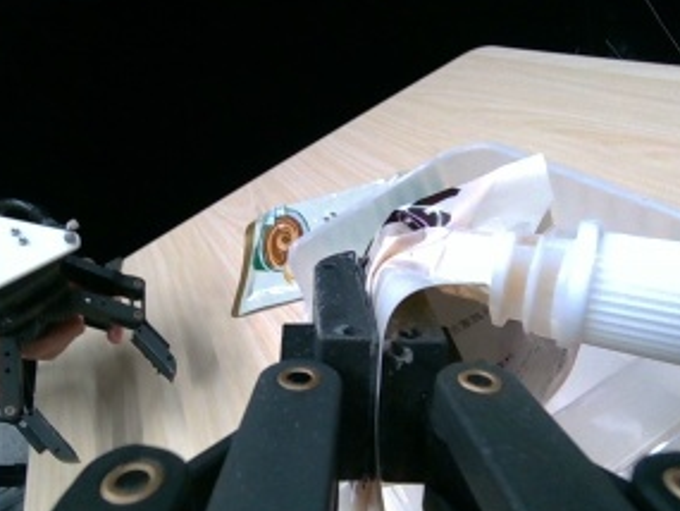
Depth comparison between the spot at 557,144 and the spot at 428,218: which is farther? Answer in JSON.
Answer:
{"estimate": "spot at 557,144"}
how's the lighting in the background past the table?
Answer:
very dark, almost black
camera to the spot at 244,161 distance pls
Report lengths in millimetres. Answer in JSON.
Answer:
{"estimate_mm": 1147}
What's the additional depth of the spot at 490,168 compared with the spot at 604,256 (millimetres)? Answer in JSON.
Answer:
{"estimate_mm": 195}
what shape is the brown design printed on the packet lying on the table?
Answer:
round, like a swirl
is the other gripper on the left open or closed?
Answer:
open
